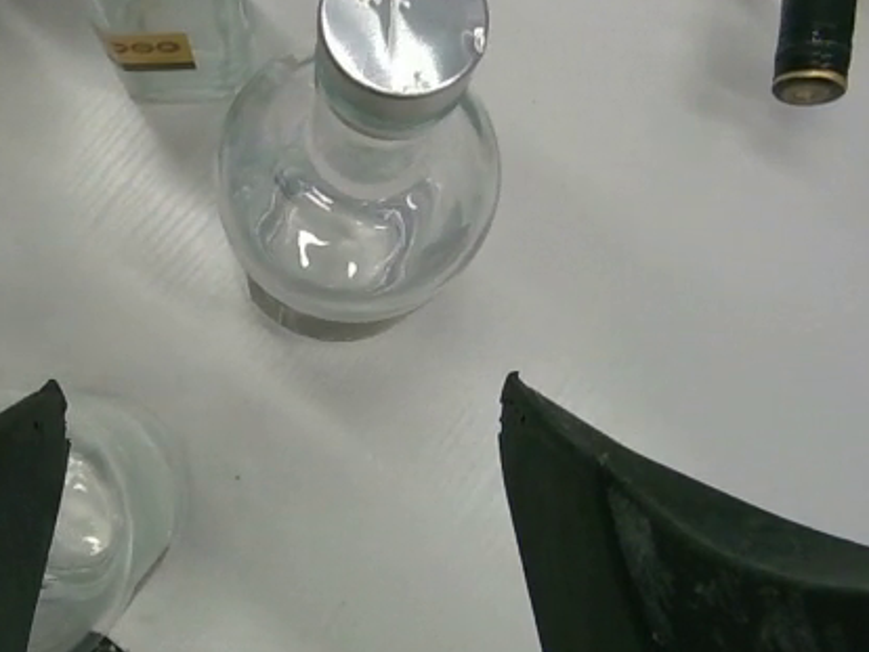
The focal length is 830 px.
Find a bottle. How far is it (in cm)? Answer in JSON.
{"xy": [357, 147], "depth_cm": 19.0}
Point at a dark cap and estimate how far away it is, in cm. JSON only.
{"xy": [819, 11], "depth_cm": 35.7}
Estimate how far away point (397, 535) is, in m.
0.377
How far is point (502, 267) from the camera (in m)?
0.395
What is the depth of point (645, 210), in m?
0.402
